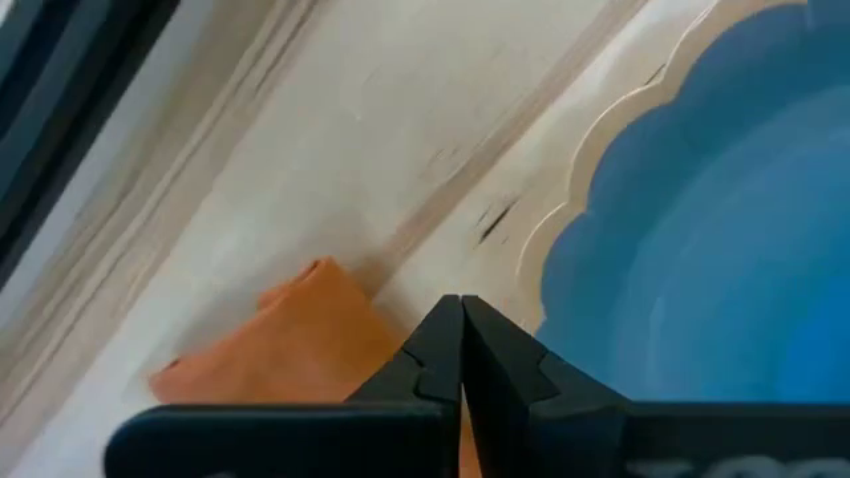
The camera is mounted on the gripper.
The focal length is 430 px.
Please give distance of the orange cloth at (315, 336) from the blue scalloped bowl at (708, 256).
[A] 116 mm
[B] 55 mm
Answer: A
